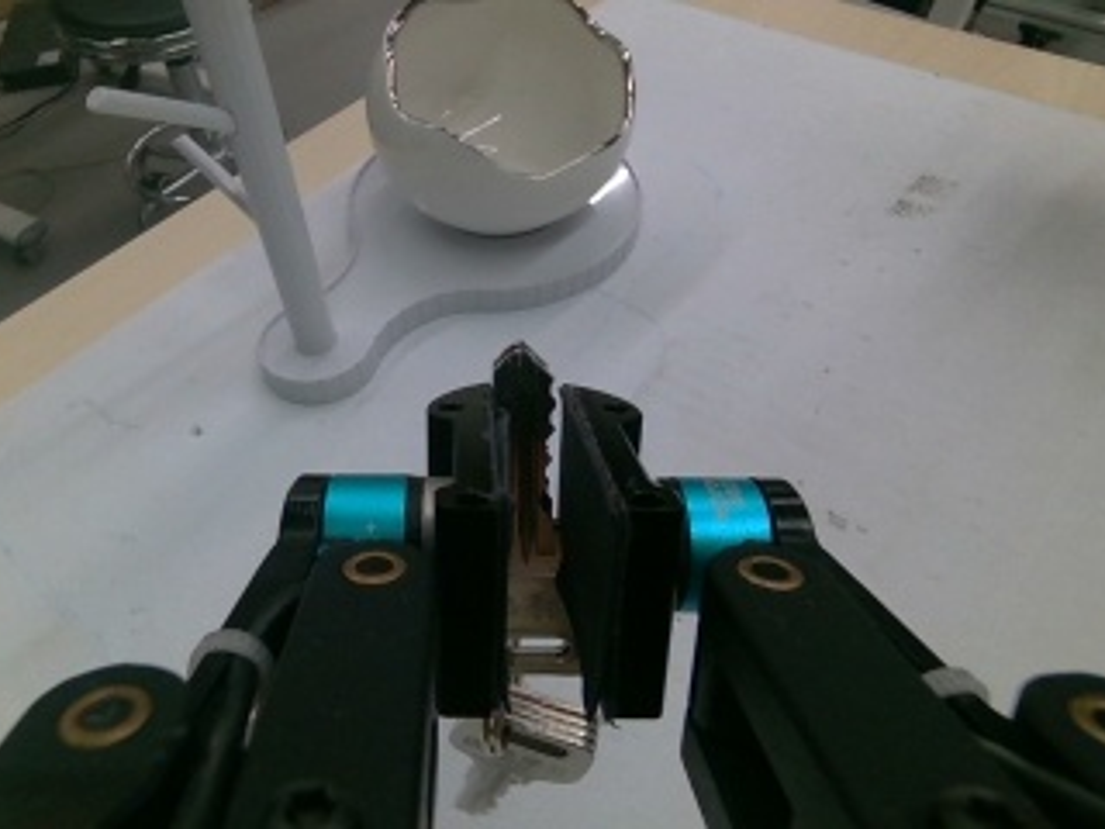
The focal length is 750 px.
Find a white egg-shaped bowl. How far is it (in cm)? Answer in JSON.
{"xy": [498, 101], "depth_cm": 41.7}
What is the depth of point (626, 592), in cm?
7.9
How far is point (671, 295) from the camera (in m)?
0.391
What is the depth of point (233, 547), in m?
0.313
